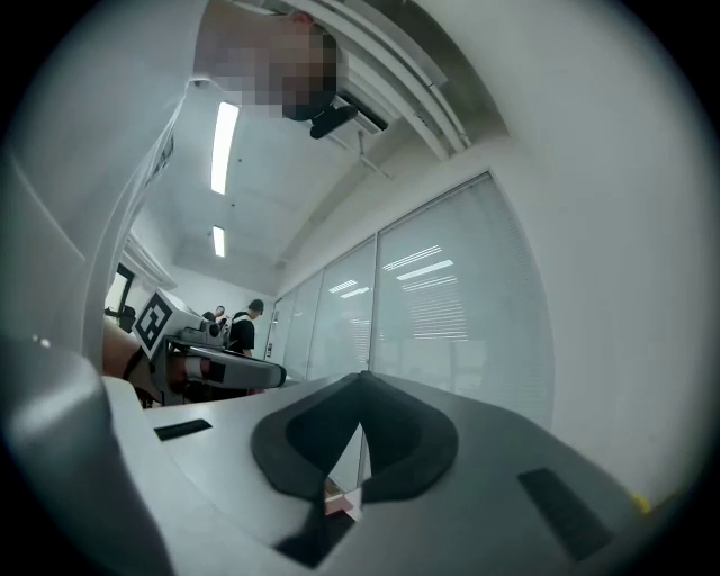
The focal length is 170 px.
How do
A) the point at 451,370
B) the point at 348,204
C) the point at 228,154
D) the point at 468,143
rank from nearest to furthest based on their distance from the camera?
the point at 451,370 → the point at 468,143 → the point at 228,154 → the point at 348,204

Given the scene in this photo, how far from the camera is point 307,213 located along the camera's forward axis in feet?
9.568

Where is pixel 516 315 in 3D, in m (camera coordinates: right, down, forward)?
(0.766, 0.140, 0.654)

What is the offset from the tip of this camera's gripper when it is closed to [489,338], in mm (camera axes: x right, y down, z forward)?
(674, 210, 628)

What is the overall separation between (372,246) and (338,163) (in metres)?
1.445

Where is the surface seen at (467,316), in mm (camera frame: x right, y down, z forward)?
(605, 168, 864)

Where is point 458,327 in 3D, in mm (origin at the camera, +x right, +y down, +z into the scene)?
(563, 235, 885)

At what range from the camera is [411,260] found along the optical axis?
1.288 meters

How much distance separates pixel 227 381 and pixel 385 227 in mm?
1689

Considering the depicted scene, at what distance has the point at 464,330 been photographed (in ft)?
2.814

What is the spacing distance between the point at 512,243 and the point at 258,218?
383.3cm

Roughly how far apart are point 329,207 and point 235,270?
2.927 meters

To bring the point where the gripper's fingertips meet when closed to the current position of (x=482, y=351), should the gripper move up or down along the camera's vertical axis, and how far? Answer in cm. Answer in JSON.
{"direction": "down", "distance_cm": 28.3}

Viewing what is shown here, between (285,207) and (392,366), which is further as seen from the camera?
(285,207)

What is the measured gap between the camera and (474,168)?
99.2 cm

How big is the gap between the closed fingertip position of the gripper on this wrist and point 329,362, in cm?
173.4

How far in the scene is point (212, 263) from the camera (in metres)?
3.387

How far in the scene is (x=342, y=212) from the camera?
2587 millimetres

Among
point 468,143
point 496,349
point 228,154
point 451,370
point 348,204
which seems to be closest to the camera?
point 496,349

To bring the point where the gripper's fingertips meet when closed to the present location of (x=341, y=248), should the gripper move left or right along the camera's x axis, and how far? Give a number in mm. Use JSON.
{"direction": "left", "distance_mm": 245}

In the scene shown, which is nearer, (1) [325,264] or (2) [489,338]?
(2) [489,338]

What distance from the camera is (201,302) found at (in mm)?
3074

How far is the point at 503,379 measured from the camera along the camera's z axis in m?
0.613

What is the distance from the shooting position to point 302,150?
6.109 feet

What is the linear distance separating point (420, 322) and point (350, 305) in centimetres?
78.1

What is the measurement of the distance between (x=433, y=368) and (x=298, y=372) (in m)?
1.798

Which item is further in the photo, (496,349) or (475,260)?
(475,260)
